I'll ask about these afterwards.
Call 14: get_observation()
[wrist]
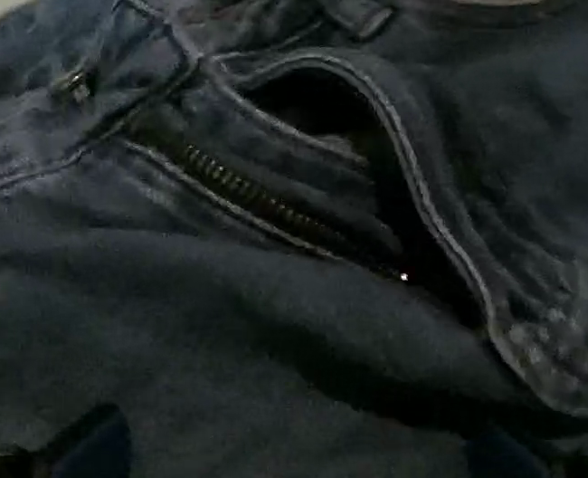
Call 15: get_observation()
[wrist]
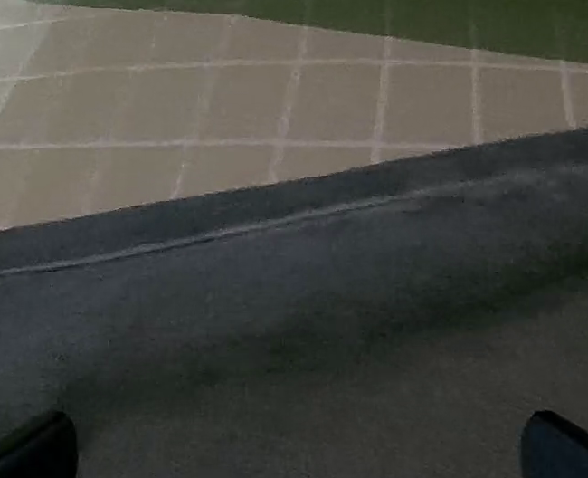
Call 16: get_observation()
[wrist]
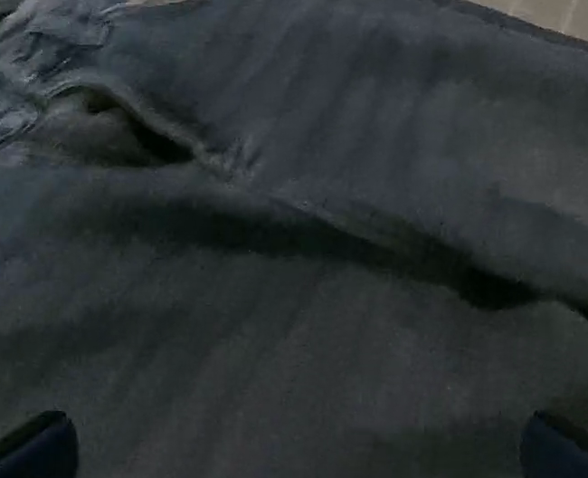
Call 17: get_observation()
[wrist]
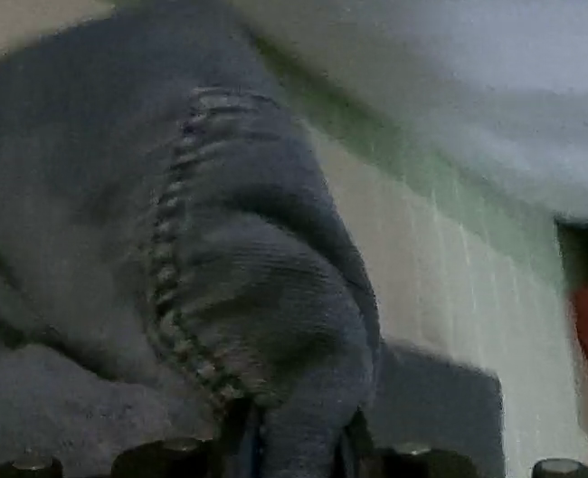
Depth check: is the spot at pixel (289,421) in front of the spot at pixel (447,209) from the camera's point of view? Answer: yes
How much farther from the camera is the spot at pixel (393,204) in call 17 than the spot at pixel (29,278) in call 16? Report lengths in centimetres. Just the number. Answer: 26.7
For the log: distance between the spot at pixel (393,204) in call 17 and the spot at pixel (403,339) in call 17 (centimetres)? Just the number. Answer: 11.4
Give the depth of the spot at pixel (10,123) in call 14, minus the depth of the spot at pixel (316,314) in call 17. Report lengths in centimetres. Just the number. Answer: 3.1
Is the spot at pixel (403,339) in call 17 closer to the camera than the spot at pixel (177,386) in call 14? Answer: no
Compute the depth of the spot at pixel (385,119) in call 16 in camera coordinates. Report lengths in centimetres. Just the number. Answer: 29.9
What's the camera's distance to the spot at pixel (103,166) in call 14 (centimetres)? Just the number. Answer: 15.6
